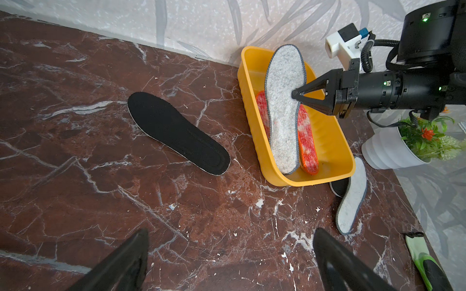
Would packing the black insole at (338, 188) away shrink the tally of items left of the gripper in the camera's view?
No
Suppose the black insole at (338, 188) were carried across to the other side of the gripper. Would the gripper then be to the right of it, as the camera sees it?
Yes
